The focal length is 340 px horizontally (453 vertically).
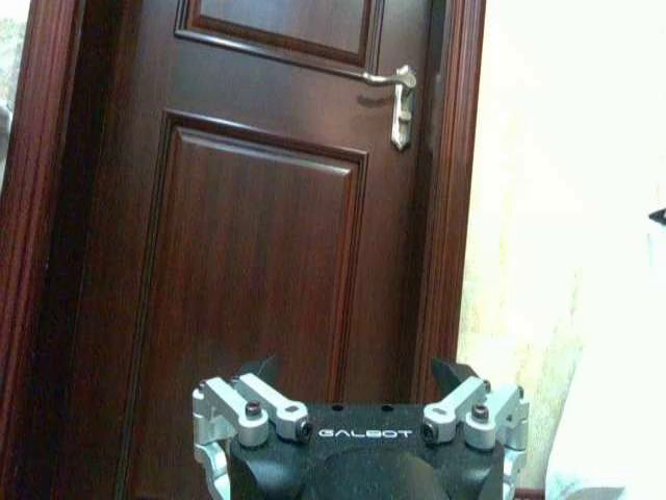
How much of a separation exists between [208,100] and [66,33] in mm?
247

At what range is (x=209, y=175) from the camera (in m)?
0.727

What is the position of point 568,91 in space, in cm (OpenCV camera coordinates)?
(48.4, -25.7, 71.3)

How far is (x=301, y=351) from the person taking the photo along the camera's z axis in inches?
28.85

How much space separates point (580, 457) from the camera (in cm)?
67.0

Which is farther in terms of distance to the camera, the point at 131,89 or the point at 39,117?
the point at 131,89

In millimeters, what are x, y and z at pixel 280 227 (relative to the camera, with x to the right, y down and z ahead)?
(-127, -43, 738)

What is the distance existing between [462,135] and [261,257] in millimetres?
451

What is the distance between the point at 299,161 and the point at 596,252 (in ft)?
2.099

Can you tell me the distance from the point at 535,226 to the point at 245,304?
613 millimetres

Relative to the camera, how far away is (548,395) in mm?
672

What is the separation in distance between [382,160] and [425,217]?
14.7 cm

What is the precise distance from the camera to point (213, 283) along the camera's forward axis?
71.9 centimetres

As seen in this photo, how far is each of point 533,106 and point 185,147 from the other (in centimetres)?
73.3

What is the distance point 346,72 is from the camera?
76.8cm

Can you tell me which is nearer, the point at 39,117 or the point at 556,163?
the point at 39,117

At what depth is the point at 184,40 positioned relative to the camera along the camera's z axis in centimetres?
73.3

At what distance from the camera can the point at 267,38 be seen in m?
0.754

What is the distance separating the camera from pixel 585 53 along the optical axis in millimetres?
722

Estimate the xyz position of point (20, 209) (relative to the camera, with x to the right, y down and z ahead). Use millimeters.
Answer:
(-547, -56, 580)

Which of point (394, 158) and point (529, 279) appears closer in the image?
point (529, 279)
